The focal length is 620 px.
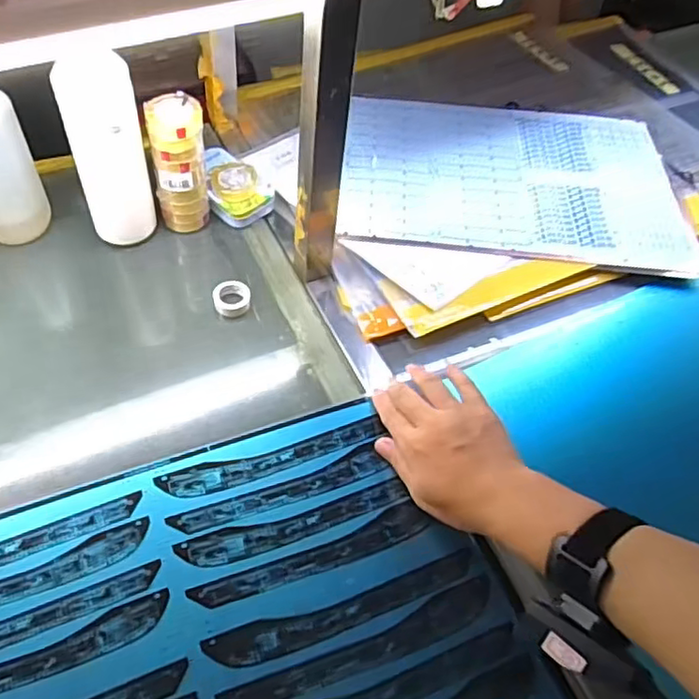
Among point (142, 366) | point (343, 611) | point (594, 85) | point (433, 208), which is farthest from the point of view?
point (594, 85)

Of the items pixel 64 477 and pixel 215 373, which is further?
pixel 215 373

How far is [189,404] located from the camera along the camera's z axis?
1.747ft

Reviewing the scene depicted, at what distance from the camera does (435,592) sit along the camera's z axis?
46.3 cm

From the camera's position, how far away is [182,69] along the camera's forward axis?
27.21 inches

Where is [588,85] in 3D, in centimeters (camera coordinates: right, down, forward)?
(30.2, -33.8, 85.4)

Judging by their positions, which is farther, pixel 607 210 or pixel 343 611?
pixel 607 210

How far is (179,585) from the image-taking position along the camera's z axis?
1.422ft

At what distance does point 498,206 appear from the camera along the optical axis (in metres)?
0.704

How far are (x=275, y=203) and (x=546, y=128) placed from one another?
0.354 meters

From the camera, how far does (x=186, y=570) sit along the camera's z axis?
0.441m

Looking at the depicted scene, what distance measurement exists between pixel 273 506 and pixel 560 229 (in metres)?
0.432

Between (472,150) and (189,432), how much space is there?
1.569 ft

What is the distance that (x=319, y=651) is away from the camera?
422mm

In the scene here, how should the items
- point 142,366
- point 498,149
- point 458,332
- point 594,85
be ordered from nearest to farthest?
point 142,366 → point 458,332 → point 498,149 → point 594,85

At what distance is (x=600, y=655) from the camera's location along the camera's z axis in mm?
379

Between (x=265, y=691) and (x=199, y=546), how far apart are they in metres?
0.111

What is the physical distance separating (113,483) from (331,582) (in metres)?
0.187

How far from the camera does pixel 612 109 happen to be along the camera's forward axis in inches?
32.31

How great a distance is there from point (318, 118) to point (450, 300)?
0.722 feet

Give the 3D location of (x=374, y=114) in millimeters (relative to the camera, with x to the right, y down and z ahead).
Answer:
(27, -289, 785)

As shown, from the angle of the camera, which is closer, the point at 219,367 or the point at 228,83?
the point at 219,367

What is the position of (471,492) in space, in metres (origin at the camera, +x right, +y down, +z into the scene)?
(0.083, 0.101, 0.443)
